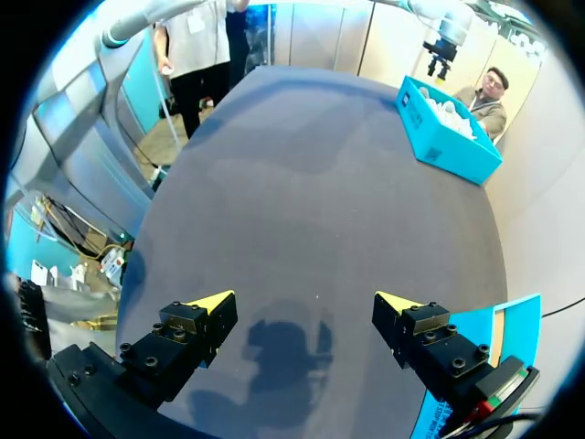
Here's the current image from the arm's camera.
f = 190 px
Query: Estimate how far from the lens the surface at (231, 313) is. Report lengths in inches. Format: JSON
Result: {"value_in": 4.1}
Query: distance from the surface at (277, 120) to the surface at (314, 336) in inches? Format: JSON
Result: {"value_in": 20.6}
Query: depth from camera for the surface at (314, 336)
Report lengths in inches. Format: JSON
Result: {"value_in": 10.4}
